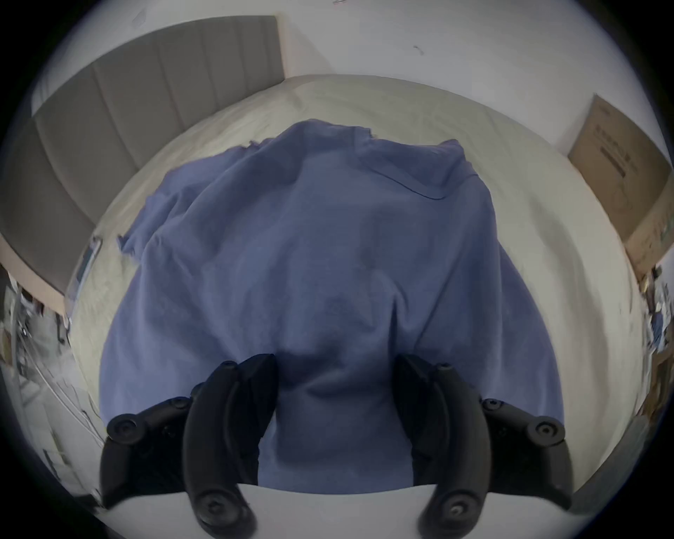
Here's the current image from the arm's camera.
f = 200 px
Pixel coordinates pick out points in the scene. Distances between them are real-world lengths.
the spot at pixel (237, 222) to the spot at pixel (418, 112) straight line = 34 cm.
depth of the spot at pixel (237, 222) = 18 cm.
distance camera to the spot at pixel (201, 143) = 23 cm.
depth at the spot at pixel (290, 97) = 30 cm.
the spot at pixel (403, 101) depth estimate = 28 cm.
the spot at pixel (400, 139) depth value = 19 cm.
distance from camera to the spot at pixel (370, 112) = 24 cm.
